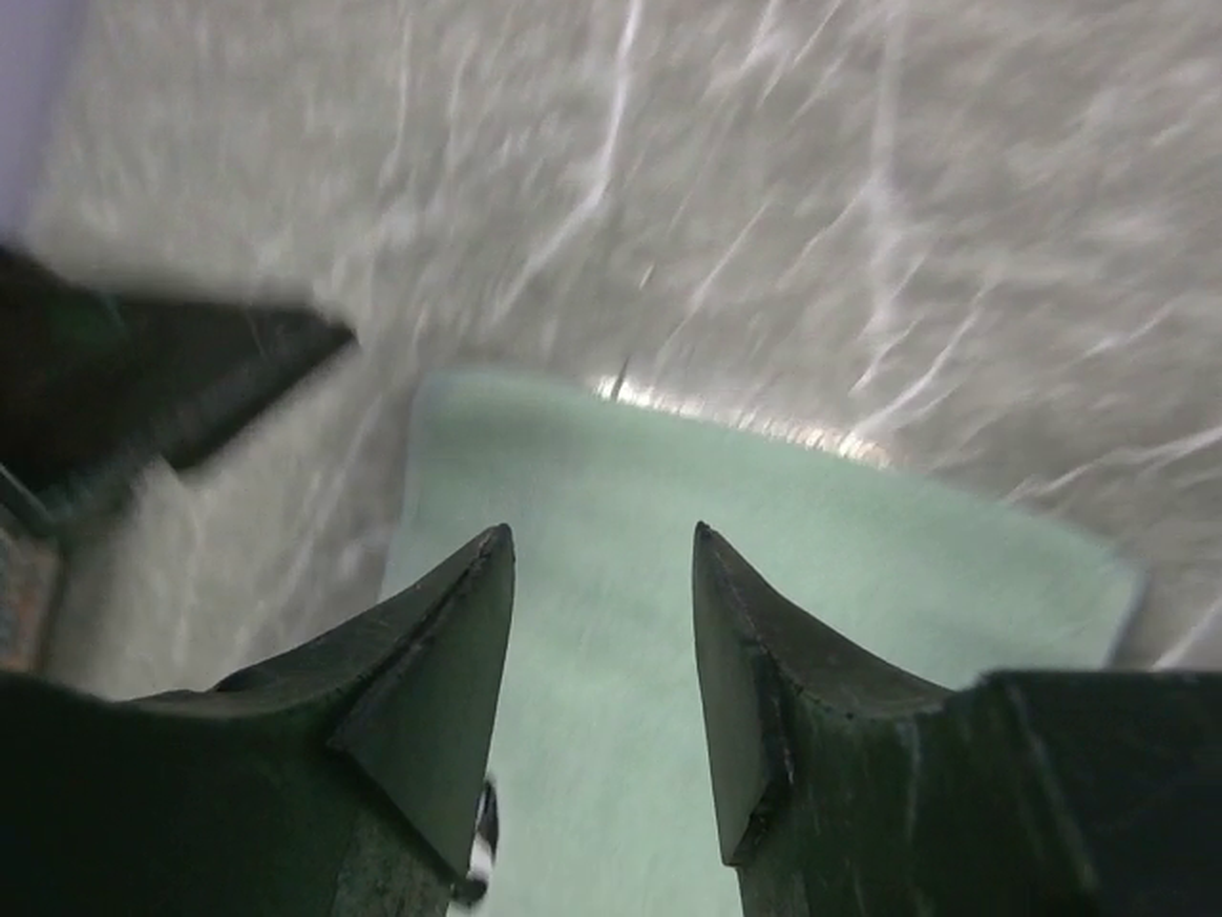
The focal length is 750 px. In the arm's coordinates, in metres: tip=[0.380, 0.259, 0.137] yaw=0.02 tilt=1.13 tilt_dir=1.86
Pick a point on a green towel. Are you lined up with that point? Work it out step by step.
Green towel: at (951, 583)
Where the gripper would land if it went straight down: (790, 566)
Offset right in the image: about 0.051 m
Offset up in the image: about -0.006 m
Image right, in the arm's axes = (cos(yaw), sin(yaw)) = (cos(0.02), sin(0.02)) = (1.000, 0.020)
Image up, in the arm's axes = (-sin(yaw), cos(yaw)) = (-0.020, 1.000)
Move = offset right * image right + offset up * image up = 0.051 * (1.000, 0.020) + (-0.006) * (-0.020, 1.000) = (0.051, -0.005) m
Goal = tip + move = (0.380, 0.259) + (0.051, -0.005) = (0.431, 0.254) m
Length of the move = sqrt(0.051^2 + (-0.005)^2) = 0.051 m
Lined up (within 0.02 m)? 0.051 >= 0.02, so no
